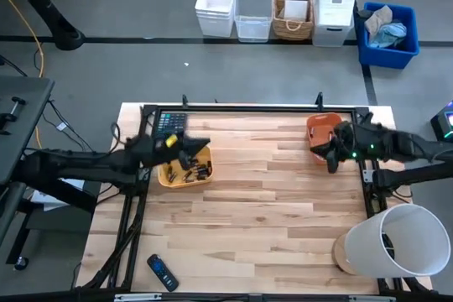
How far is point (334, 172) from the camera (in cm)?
71.4
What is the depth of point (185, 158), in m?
0.740
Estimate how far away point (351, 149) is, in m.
0.731
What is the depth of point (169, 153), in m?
0.798
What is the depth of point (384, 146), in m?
0.669
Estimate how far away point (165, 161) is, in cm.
80.9
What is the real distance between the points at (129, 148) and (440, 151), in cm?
81.3
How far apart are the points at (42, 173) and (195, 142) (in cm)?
41.8
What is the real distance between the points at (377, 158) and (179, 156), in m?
0.532
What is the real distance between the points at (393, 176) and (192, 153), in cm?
66.1
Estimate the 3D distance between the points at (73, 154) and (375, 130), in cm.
80.1
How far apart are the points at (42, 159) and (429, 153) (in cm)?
104.6
